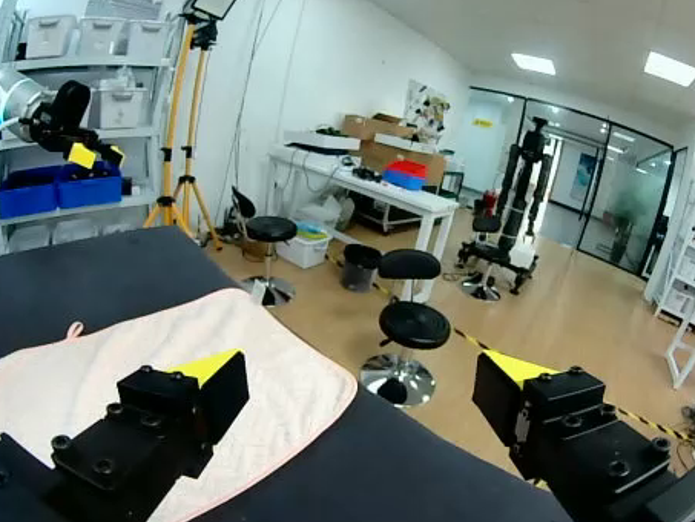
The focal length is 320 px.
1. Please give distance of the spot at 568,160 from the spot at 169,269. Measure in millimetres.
4687mm
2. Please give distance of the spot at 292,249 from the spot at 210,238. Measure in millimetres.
708mm
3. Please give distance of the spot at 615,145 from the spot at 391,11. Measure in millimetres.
3273mm
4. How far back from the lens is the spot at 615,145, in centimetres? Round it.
293cm
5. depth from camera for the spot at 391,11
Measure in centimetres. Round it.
253cm
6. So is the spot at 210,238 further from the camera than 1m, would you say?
yes
